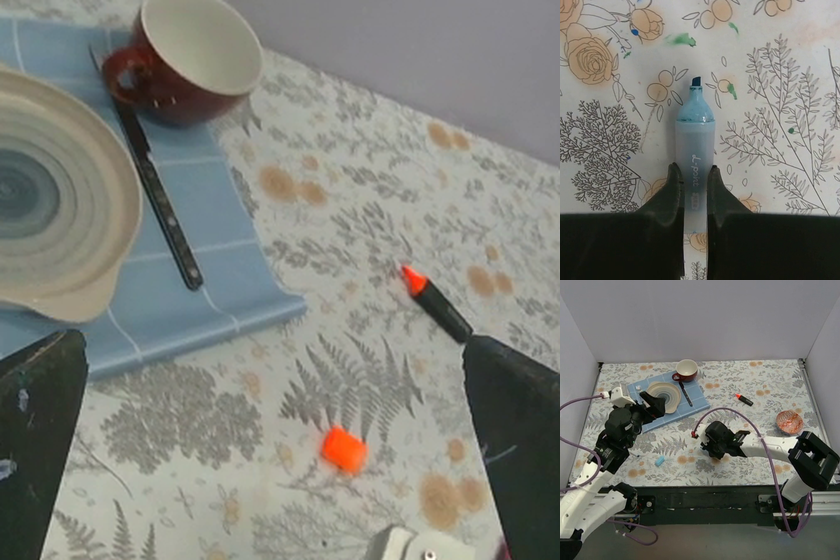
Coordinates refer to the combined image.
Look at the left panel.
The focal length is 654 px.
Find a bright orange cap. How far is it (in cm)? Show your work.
Pixel: (343, 449)
Edge pixels: (324, 436), (363, 463)
Size in pixels = √((363 - 324)² + (463 - 436)²) = 47 px
Real size ≈ 3.6 cm
Depth = focal length × real size / size in pixels = 654 × 3.6 / 47 = 50.1 cm
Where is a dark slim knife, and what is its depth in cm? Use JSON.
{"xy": [159, 191], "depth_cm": 52.3}
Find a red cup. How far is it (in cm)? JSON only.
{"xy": [190, 50], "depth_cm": 54.8}
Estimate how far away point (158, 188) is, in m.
0.524
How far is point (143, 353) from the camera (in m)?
0.436
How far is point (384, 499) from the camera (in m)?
0.515
